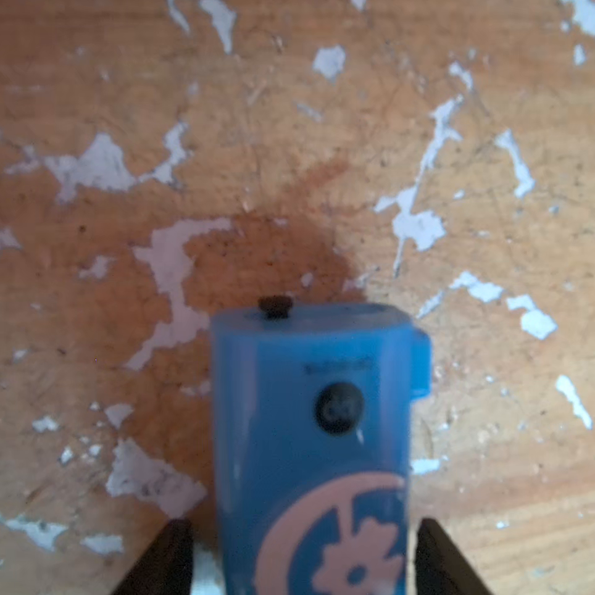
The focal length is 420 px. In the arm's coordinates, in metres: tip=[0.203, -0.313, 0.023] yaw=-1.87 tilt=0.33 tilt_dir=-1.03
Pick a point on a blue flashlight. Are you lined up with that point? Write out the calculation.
Blue flashlight: at (312, 458)
Going straight down, the gripper lands at: (299, 538)
Error right in the image ≈ -0.003 m
Error up in the image ≈ 0.035 m
Image right, in the arm's axes = (cos(yaw), sin(yaw)) = (cos(-1.87), sin(-1.87)) = (-0.295, -0.956)
Image up, in the arm's axes = (-sin(yaw), cos(yaw)) = (0.956, -0.295)
Move = error right × image right + error up × image up = -0.003 × (-0.295, -0.956) + 0.035 × (0.956, -0.295) = (0.034, -0.007) m
Target = tip + move = (0.203, -0.313) + (0.034, -0.007) = (0.237, -0.320) m
Length of the move = √(0.034² + (-0.007)²) = 0.035 m
Lined up (within 0.02 m)? 0.035 ≥ 0.02, so no
